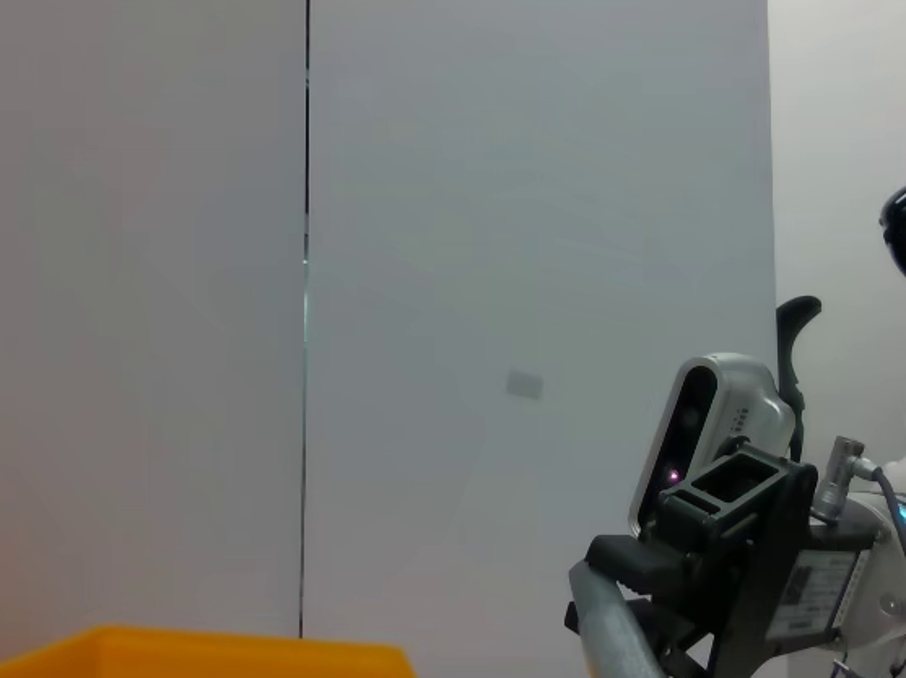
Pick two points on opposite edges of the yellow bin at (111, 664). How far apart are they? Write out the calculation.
True size ≈ 20.1 cm
Edges: (0, 664), (409, 664)
Size in the image = 409 - 0 = 409 px
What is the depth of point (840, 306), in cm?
235.1
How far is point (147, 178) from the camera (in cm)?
66.8
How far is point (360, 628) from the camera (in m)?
0.854
